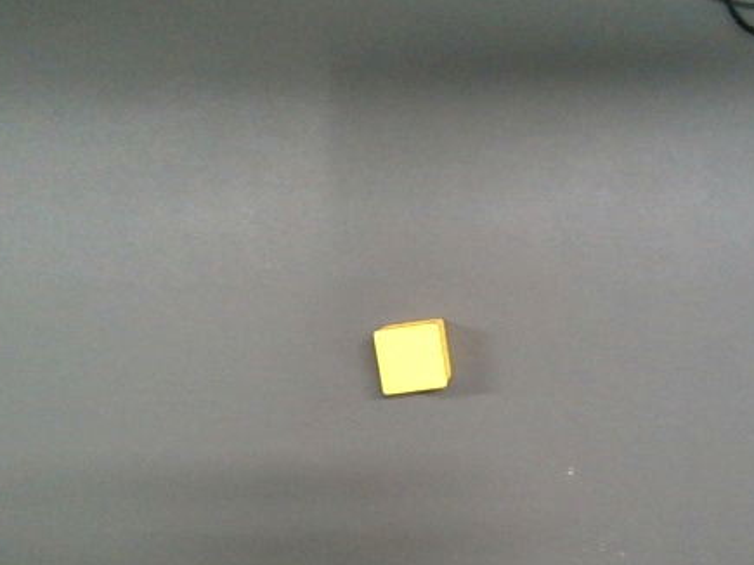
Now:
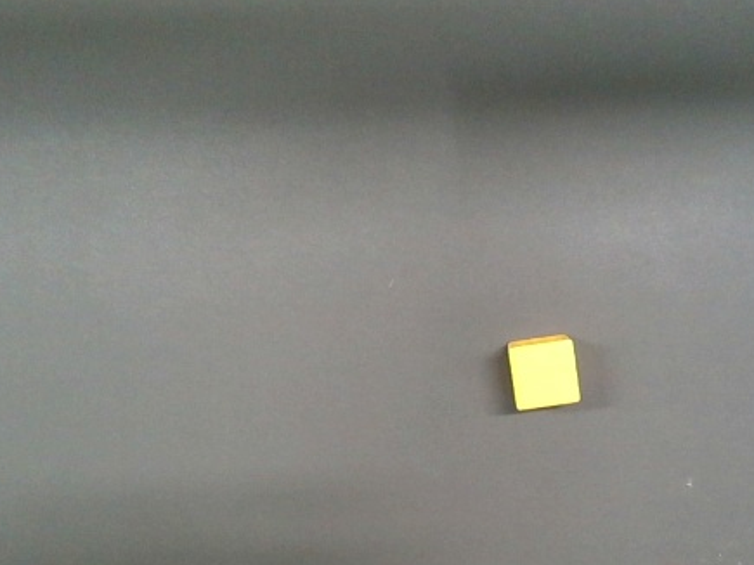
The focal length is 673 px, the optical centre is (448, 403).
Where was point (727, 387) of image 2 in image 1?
[606, 375]
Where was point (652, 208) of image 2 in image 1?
[529, 191]
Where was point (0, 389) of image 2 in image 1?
out of view
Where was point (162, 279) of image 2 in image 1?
[42, 257]
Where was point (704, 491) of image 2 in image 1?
[585, 480]
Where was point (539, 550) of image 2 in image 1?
[420, 536]
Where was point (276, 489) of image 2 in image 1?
[159, 470]
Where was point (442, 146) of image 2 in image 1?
[317, 125]
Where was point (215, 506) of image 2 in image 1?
[100, 486]
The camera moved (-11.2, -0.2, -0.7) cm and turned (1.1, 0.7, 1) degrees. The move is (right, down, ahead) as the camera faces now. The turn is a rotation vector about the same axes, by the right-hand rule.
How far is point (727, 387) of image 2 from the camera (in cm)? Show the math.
In image 1: (606, 375)
Lens distortion: small
With the camera's turn undone = (606, 375) rotated by (-1.1, -0.7, -1) degrees = (597, 385)
Shift in x = 597 - 727 = -130 px
Pixels from centre = 597 - 448 = 149 px
Depth = (focal length * move right - pixels from centre * move ahead) / shift = (673 * (-11.2) - 149 * (-0.7)) / (-130) = (-7537.6 - (-104.3)) / (-130) = -7433.3 / (-130) = 57.2 cm
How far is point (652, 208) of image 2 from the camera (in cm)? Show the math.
In image 1: (529, 191)
Lens distortion: small
With the camera's turn undone = (529, 191) rotated by (-1.1, -0.7, -1) degrees = (517, 204)
Shift in x = 517 - 652 = -135 px
Pixels from centre = 517 - 448 = 69 px
Depth = (focal length * move right - pixels from centre * move ahead) / shift = (673 * (-11.2) - 69 * (-0.7)) / (-135) = (-7537.6 - (-48.3)) / (-135) = -7489.3 / (-135) = 55.5 cm
